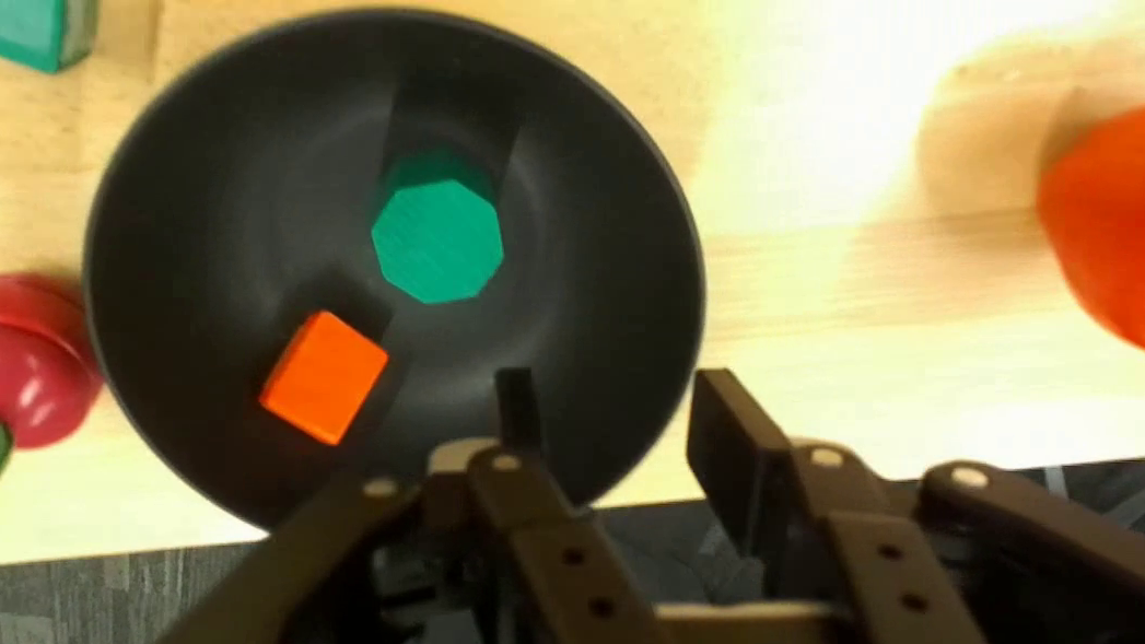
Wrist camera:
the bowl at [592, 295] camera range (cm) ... 26.8
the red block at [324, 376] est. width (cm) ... 3.2
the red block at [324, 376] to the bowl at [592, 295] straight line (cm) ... 9.4
